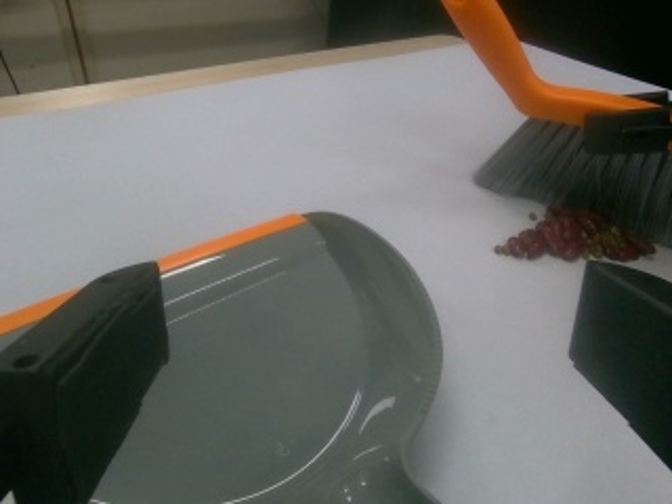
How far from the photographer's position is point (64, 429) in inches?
2.44

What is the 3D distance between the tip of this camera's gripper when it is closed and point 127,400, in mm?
58

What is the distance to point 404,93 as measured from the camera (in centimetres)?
44.8

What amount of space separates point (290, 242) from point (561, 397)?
0.474 feet

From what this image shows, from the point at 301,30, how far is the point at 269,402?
174.7 cm

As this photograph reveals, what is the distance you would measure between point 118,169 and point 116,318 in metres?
0.248

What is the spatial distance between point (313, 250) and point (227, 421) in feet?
0.333

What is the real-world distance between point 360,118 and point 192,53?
131.6 centimetres

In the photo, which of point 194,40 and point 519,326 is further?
point 194,40

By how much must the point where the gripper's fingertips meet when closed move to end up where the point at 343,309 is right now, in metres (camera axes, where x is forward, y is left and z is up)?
(0.101, 0.003, -0.020)

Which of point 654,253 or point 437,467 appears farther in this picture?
point 654,253

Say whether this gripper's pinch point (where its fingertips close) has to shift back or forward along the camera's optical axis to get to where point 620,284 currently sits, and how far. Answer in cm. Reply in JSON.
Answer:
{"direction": "back", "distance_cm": 3.2}

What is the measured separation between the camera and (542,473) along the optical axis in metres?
0.166

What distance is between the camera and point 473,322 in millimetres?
220

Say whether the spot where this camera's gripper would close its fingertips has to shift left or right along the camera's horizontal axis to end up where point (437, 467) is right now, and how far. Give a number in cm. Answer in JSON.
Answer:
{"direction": "right", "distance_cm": 3.0}

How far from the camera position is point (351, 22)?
1.579 metres

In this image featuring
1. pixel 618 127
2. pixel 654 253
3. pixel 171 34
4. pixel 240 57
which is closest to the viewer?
pixel 618 127

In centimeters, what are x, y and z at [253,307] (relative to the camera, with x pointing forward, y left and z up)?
(20.9, 3.8, -2.6)

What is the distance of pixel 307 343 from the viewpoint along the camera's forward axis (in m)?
0.198

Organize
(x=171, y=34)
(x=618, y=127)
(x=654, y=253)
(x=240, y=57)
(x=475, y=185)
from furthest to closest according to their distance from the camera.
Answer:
1. (x=240, y=57)
2. (x=171, y=34)
3. (x=475, y=185)
4. (x=654, y=253)
5. (x=618, y=127)

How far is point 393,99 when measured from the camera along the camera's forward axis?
1.418 ft

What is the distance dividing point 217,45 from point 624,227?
59.97 inches

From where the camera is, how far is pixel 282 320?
0.674 feet

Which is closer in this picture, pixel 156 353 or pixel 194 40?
pixel 156 353

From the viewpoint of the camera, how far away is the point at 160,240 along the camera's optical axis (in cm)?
24.2

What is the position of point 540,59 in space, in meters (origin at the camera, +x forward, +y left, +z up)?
(0.599, -0.266, 0.251)

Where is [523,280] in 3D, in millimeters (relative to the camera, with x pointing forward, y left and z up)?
(248, -101, -15)
